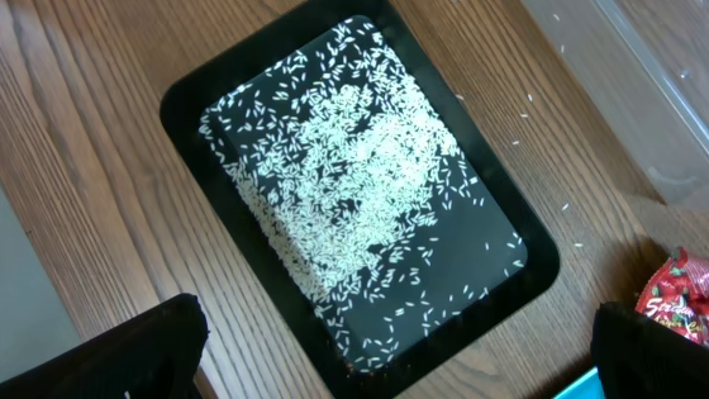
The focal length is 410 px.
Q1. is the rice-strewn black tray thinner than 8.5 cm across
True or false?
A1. False.

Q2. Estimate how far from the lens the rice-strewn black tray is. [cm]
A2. 32

